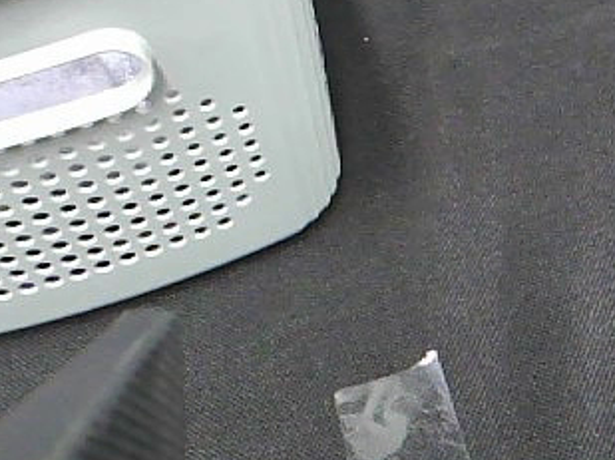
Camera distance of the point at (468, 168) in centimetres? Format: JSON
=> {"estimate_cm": 45.4}
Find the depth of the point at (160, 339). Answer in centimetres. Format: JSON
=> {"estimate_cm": 11.2}
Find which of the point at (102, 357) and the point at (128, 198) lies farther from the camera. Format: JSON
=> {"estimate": "point at (128, 198)"}
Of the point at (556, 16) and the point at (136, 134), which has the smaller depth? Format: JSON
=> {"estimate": "point at (136, 134)"}
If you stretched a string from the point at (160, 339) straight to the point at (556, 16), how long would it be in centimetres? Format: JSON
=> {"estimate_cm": 43.1}
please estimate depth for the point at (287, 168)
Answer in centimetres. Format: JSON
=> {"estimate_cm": 40.9}
